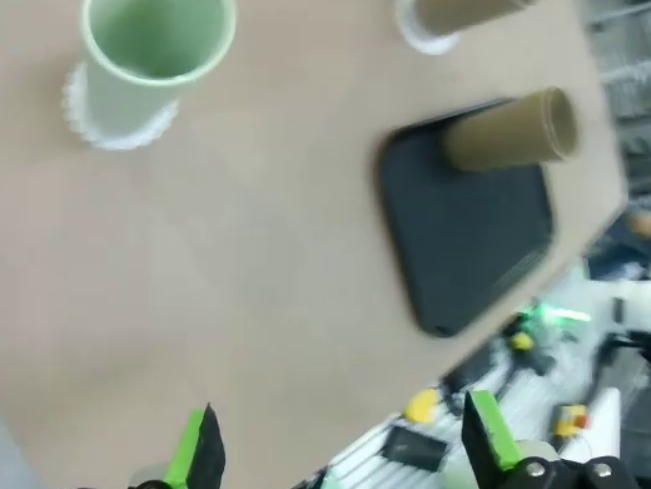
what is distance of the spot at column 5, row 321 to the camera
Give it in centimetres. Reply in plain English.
Its depth is about 29.2 cm.

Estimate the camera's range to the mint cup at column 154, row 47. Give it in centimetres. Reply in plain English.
Somewhere near 31.3 cm.

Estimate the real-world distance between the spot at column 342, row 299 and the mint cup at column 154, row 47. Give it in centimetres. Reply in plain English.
My estimate is 30.2 cm.

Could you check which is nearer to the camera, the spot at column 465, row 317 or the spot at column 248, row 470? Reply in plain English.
The spot at column 248, row 470, by the look of it.

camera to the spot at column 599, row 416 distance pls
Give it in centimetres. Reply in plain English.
Depth: 101.5 cm.

